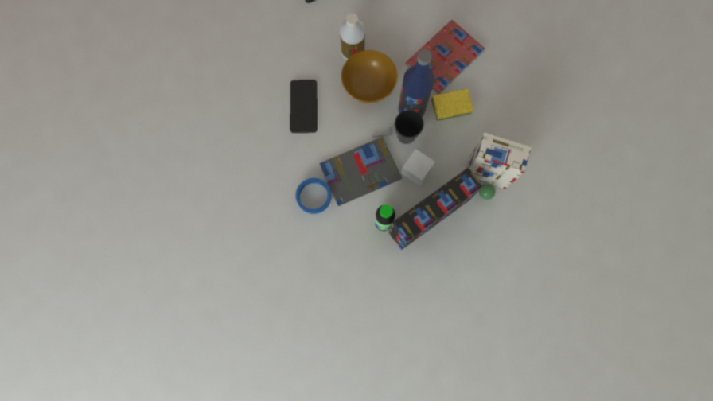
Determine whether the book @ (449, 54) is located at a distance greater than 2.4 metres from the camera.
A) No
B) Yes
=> A
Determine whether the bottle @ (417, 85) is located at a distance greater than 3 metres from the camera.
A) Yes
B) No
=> B
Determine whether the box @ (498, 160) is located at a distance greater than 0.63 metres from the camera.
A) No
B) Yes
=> B
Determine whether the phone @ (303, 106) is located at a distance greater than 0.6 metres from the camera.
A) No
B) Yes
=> B
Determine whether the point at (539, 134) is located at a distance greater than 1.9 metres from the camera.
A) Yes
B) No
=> B
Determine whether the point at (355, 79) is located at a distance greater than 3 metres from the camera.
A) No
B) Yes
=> A
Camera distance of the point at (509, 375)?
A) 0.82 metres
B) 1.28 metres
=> B
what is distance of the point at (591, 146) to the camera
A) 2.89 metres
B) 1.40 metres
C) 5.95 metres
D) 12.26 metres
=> B
